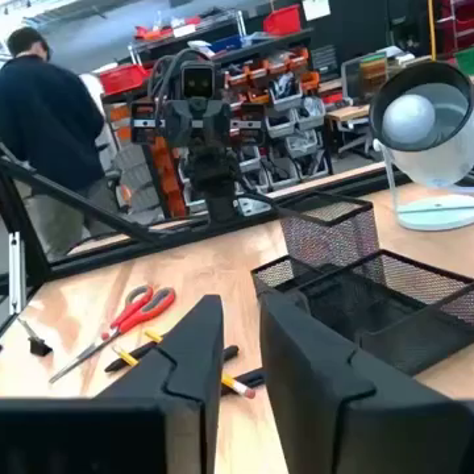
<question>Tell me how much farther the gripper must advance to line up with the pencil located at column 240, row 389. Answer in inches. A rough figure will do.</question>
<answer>Approximately 7 inches.</answer>
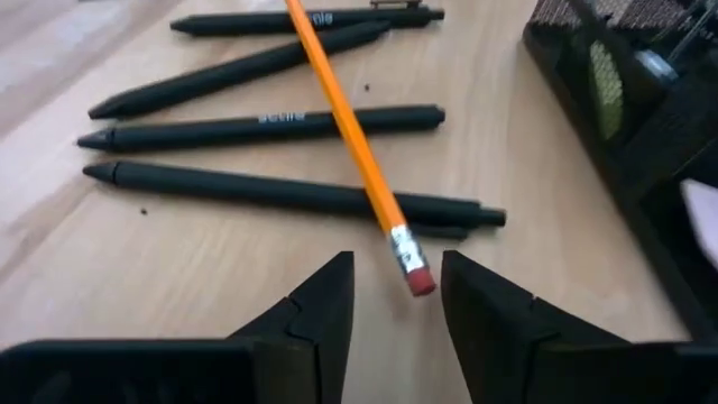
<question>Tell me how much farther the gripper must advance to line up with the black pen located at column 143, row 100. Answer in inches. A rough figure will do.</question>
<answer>Approximately 2 inches.</answer>
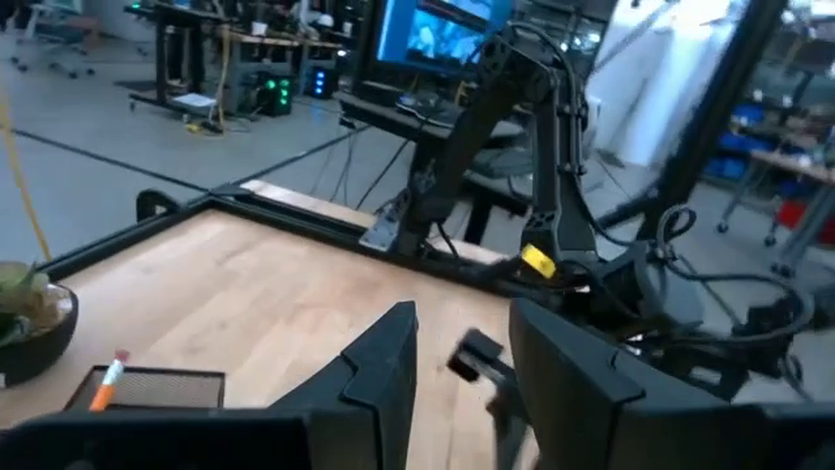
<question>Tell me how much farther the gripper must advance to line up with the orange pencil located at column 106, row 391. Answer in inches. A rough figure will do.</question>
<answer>Approximately 4 inches.</answer>
